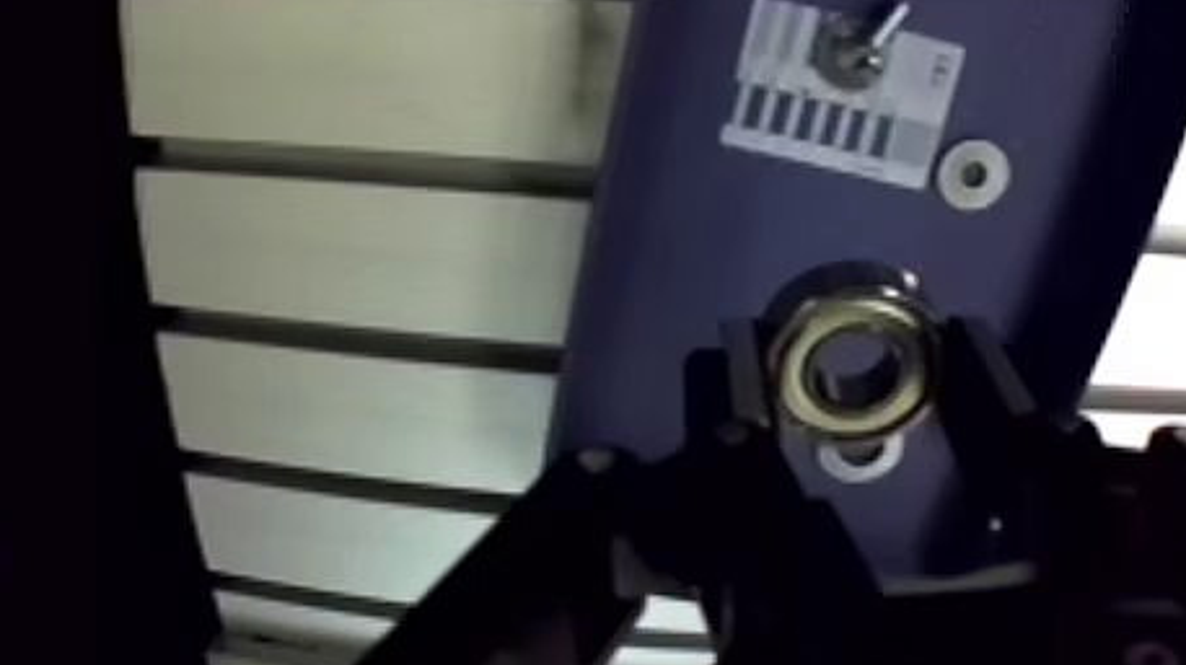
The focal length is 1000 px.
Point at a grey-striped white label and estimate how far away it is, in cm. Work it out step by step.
Location: (866, 133)
Opposite edges: (735, 68), (947, 118)
Apparent size = √((947 − 735)² + (118 − 68)²) = 218 px
Actual size ≈ 5.1 cm
Depth = focal length × actual size / apparent size = 1000 × 5.1 / 218 = 23.4 cm
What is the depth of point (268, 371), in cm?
26.4
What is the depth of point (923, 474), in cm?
26.5
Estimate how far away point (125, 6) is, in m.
0.221
